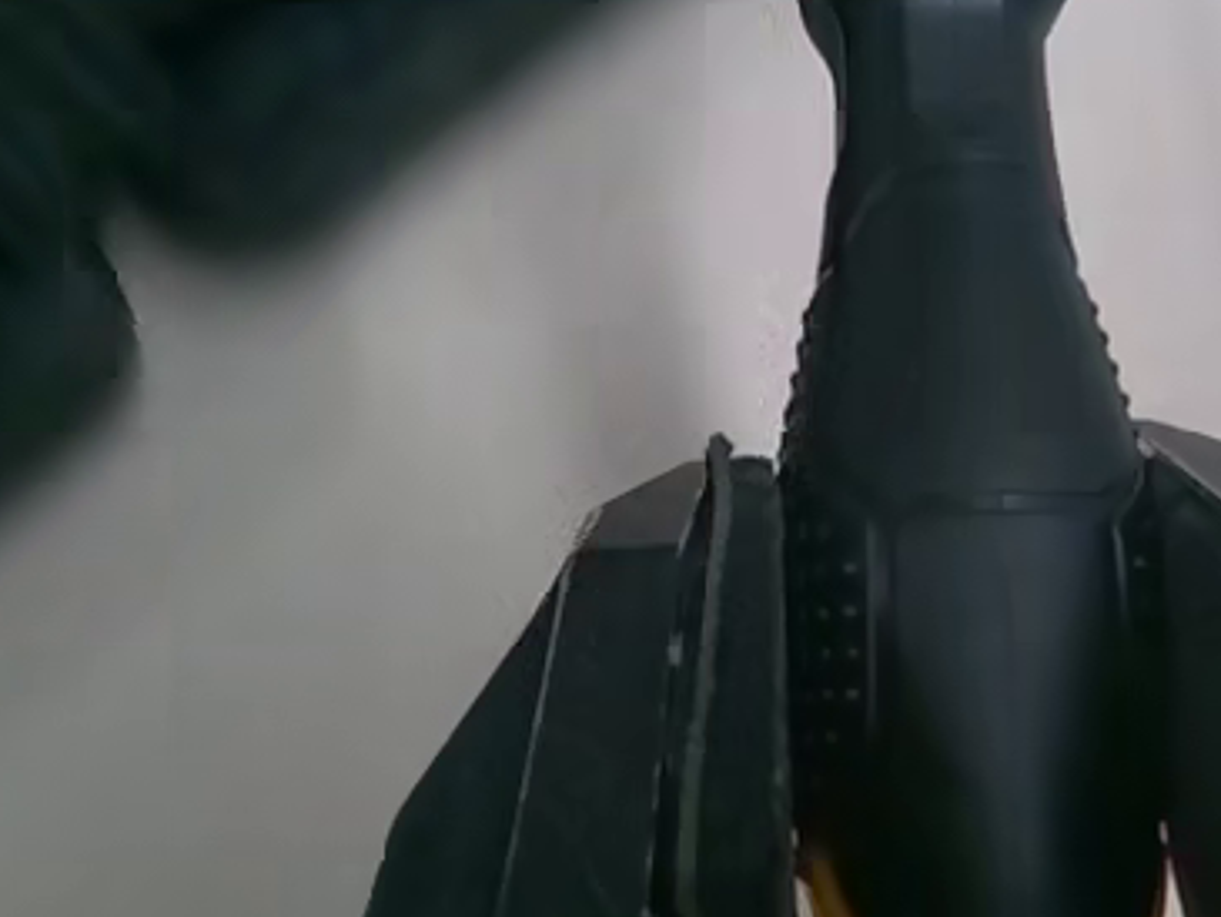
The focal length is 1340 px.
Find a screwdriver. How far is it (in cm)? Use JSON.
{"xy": [965, 594], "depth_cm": 7.6}
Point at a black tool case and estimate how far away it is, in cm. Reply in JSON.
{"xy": [235, 78], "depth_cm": 17.8}
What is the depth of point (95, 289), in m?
0.163
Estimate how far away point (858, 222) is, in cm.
9.0
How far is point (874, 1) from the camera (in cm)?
9.6
